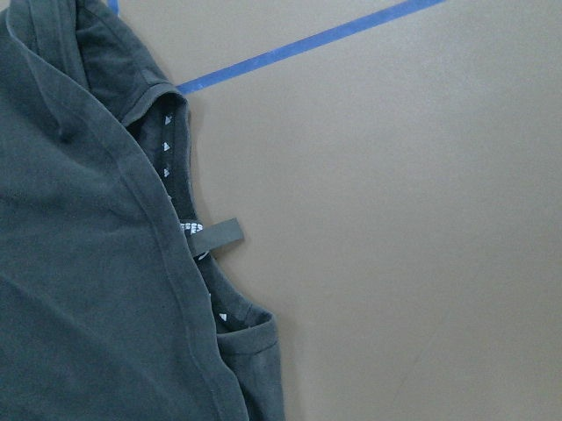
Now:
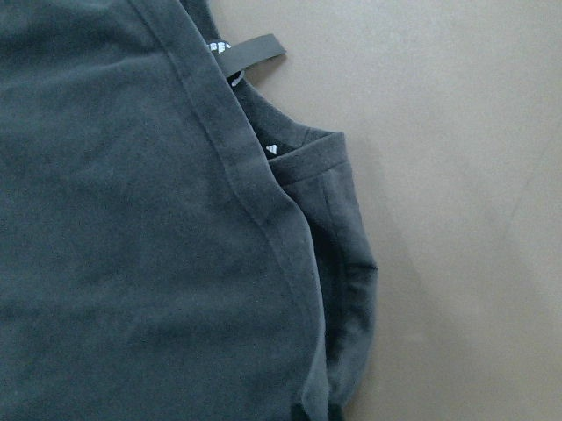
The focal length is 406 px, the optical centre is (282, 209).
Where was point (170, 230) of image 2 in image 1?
[142, 374]
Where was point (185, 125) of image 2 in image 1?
[160, 290]
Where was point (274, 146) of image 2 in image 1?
[225, 314]
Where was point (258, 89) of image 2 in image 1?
[219, 264]
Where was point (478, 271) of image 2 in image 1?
out of view
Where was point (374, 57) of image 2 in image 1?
[308, 250]
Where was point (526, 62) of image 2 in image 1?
[421, 274]
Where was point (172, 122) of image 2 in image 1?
[151, 286]
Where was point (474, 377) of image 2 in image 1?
out of view
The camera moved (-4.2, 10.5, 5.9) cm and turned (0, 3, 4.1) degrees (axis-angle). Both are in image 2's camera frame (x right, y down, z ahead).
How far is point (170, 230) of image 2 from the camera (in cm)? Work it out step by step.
Same point in image 1: (142, 374)
Lens distortion: small
Without the rotation = (142, 374) rotated by (0, -3, -4.1) degrees = (130, 388)
Disparity in y = 388 - 230 = 158 px
Pixels from centre = 388 - 209 = 179 px
Depth = (focal length * move down - pixels from centre * move ahead) / disparity = (406 * 10.5 - 179 * 5.9) / 158 = (4263 - 1056.1) / 158 = 3206.9 / 158 = 20.3 cm
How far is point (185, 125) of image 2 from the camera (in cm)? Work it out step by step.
Same point in image 1: (160, 290)
Lens distortion: small
Without the rotation = (160, 290) rotated by (0, -3, -4.1) degrees = (143, 301)
Disparity in y = 301 - 125 = 176 px
Pixels from centre = 301 - 209 = 92 px
Depth = (focal length * move down - pixels from centre * move ahead) / disparity = (406 * 10.5 - 92 * 5.9) / 176 = (4263 - 542.8) / 176 = 3720.2 / 176 = 21.1 cm
